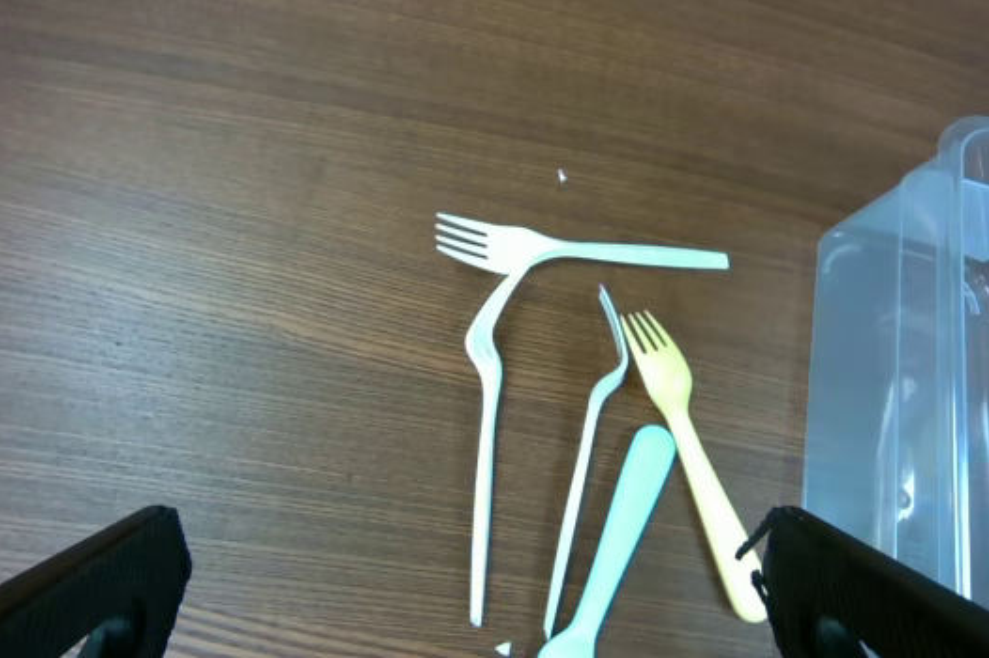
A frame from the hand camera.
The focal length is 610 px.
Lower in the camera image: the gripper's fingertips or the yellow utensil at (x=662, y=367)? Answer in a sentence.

The gripper's fingertips are lower in the camera image.

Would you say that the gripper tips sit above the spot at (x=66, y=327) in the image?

No.

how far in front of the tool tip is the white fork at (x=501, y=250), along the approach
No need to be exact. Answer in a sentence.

The approach depth from the fingertips to the white fork at (x=501, y=250) is about 0.24 m.

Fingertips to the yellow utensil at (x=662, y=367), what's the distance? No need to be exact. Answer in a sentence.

The distance from the fingertips to the yellow utensil is 0.24 m.

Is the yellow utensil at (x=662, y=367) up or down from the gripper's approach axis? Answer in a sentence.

For pointing at the yellow utensil at (x=662, y=367), the required vertical shift in gripper coordinates is down.

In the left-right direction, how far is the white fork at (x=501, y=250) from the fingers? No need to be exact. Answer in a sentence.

Lining my fingers up with the white fork at (x=501, y=250) takes a sideways move of 0.01 m to the right.

